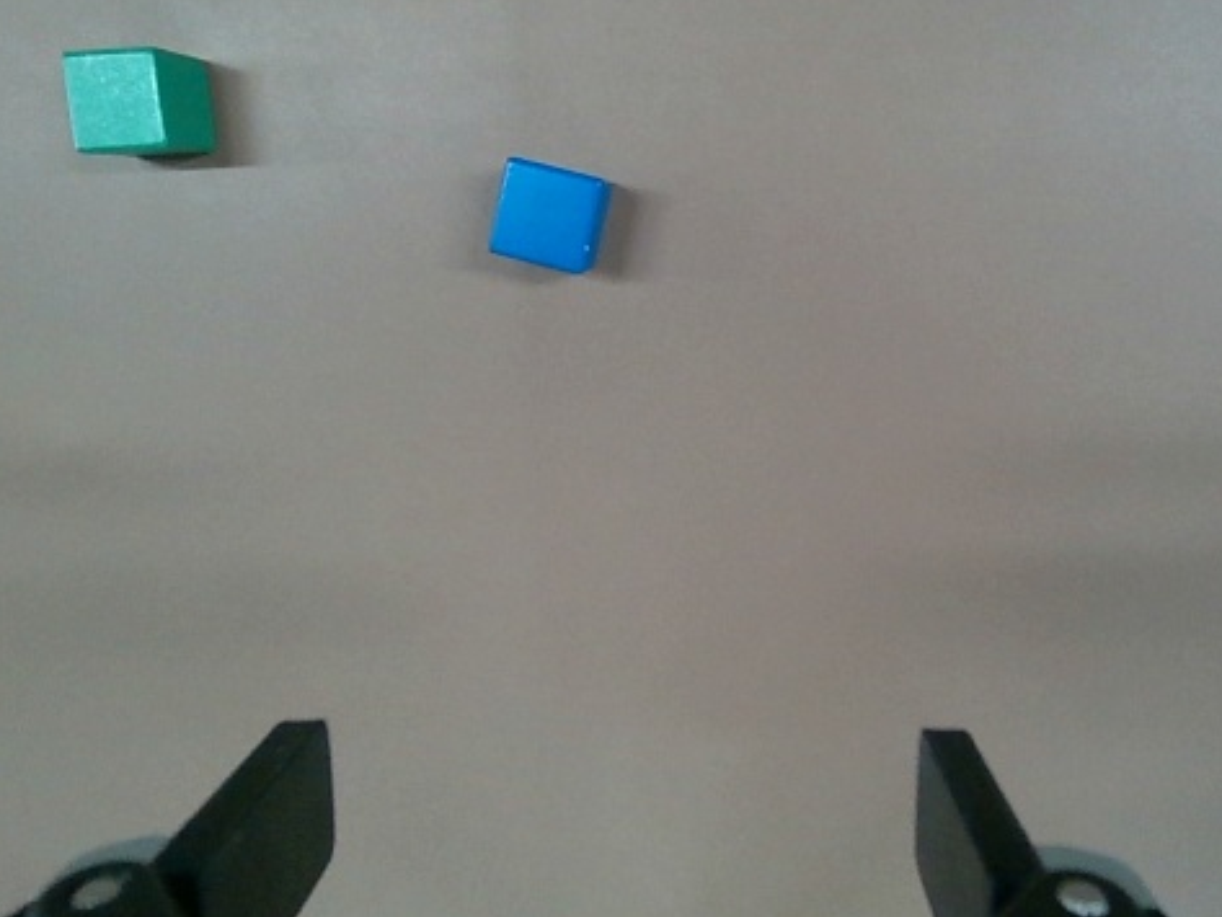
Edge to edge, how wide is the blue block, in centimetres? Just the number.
5.5
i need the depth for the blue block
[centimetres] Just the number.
50.5
